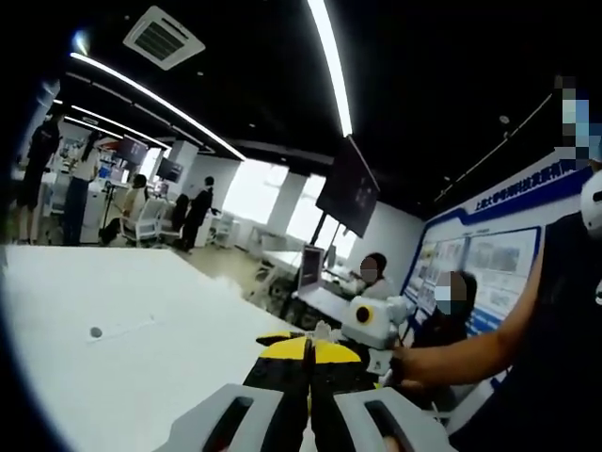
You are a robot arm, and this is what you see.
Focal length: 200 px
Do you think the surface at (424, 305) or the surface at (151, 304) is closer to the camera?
surface at (151, 304)

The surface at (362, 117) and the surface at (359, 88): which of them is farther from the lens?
surface at (362, 117)

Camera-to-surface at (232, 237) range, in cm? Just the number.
484

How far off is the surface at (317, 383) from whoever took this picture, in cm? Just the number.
6

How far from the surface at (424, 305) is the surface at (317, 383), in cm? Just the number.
311

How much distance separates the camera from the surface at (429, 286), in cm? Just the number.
270

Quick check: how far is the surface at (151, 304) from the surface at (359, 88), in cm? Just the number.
246

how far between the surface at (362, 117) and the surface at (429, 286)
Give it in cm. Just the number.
267

